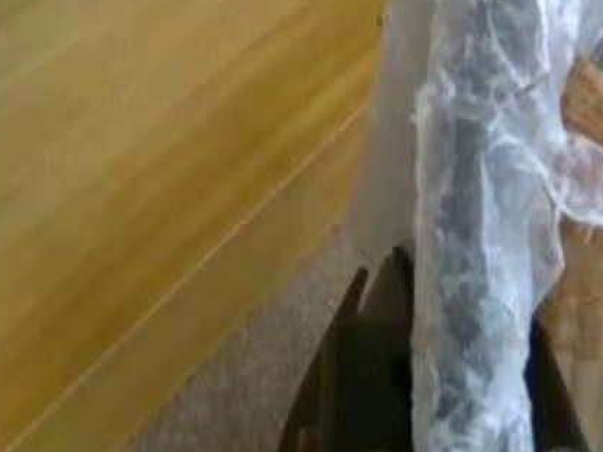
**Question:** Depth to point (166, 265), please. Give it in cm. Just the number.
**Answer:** 32.5

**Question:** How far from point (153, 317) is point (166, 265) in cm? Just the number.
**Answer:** 1.9

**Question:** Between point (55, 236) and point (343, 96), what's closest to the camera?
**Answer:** point (55, 236)

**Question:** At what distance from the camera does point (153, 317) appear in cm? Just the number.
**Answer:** 31.8

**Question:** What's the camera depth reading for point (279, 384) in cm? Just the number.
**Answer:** 40.3

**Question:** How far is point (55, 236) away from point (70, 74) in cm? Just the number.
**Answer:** 7.1

